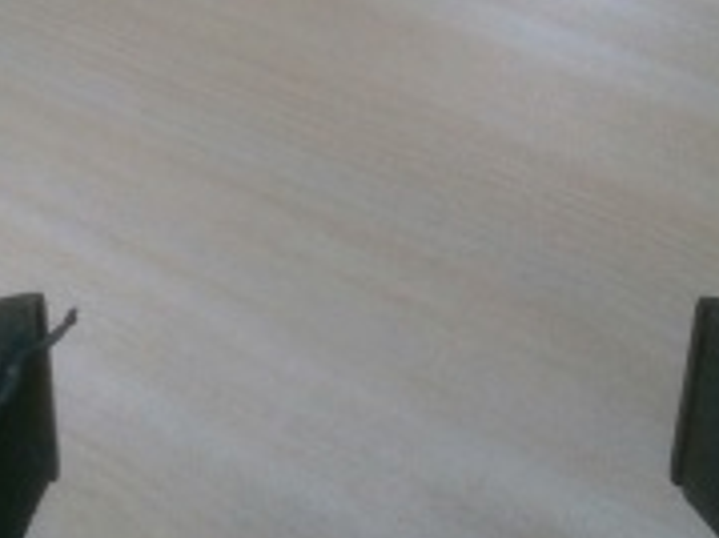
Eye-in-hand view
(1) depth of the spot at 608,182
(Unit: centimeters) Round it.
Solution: 16
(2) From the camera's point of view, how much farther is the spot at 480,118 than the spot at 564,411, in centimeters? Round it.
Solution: 3
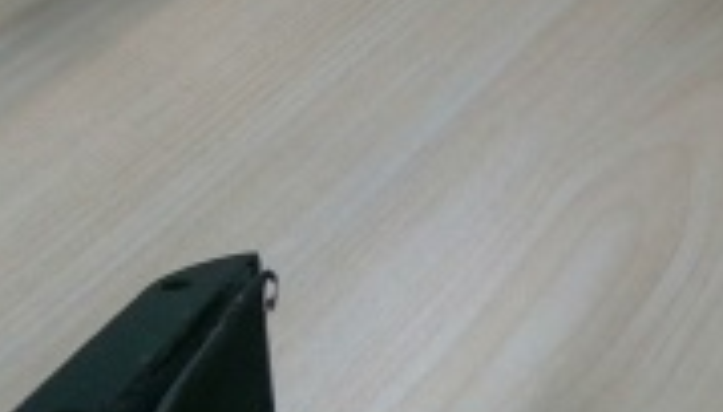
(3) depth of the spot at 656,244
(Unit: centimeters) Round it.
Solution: 18
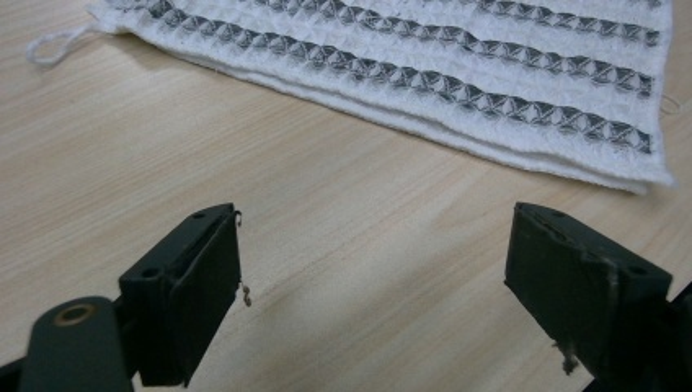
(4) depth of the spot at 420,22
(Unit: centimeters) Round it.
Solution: 19
